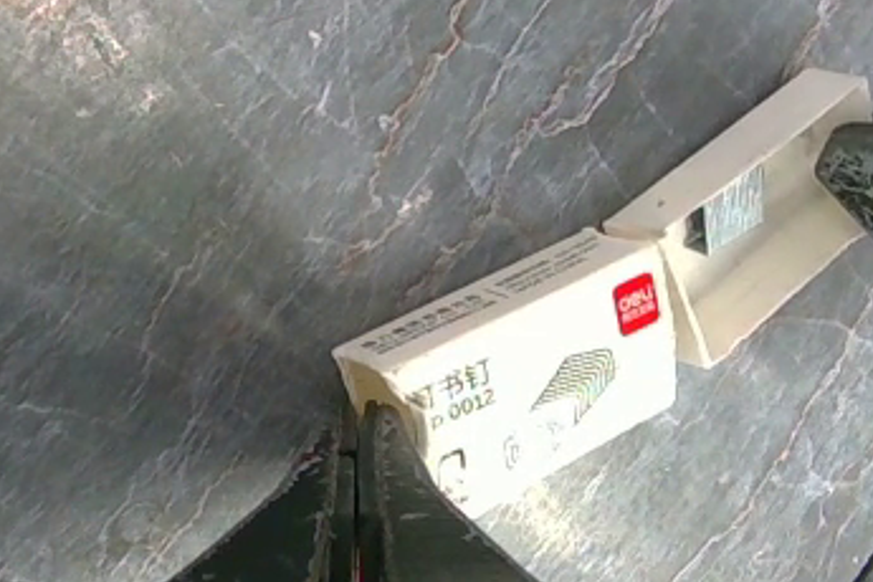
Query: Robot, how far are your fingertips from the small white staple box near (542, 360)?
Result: 3.0 cm
